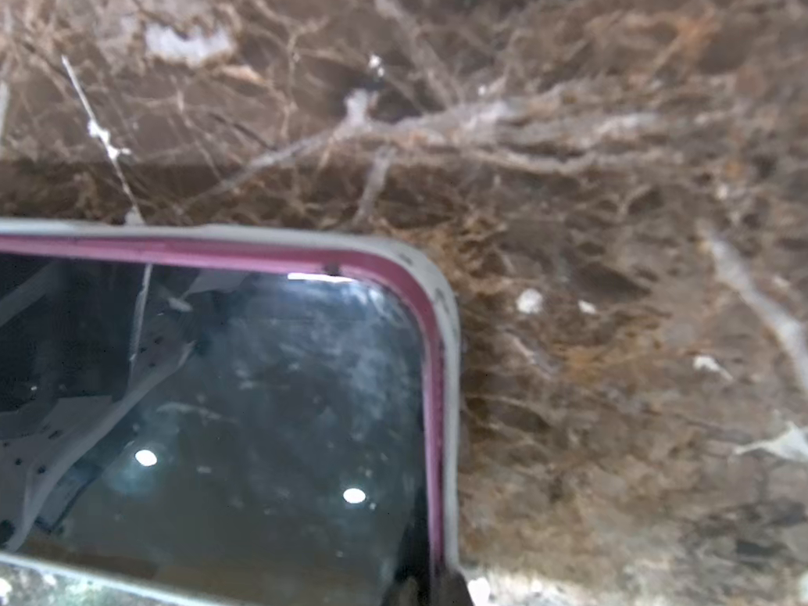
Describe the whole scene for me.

A brown, marble-like surface with pale veins and white flecks fills most of the view. At the lower left is part of a dark, glossy device with a pink and whitish edge, and its screen reflects lights and other shapes. The picture is a little blurry.

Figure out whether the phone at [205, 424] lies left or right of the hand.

left

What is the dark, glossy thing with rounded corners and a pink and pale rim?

It looks like a phone in a case.

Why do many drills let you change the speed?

Different materials and bit sizes work best at different speeds, such as slower for metal and faster for wood.

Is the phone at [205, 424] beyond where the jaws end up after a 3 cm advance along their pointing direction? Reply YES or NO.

NO

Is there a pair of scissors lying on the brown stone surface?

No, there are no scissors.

